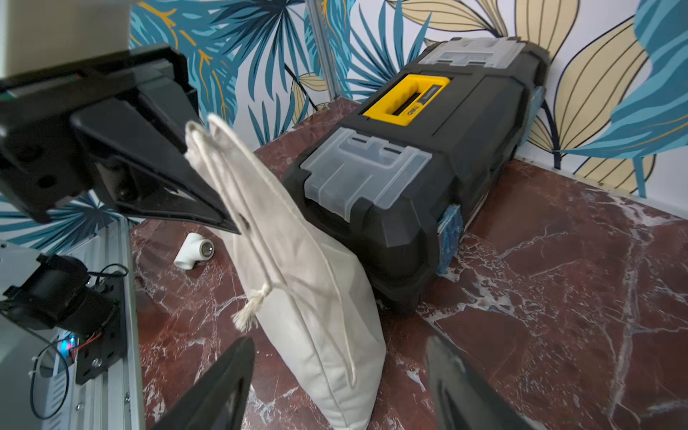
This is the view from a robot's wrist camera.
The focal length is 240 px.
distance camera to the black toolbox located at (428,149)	258 mm.
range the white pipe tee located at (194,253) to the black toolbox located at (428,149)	450 mm.
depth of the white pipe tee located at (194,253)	467 mm.
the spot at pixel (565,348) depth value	272 mm.
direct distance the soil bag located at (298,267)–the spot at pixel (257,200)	45 mm.
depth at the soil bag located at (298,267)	137 mm.
